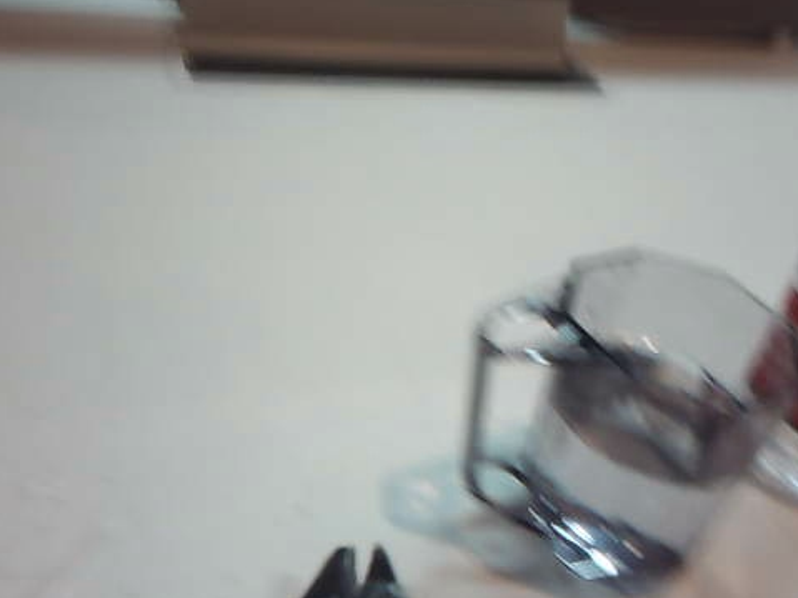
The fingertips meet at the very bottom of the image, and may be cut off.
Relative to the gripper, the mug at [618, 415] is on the right.
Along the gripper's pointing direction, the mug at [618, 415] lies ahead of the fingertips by 11.9 cm.
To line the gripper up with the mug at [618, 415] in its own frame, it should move 6.5 cm to the right and 7.2 cm down.
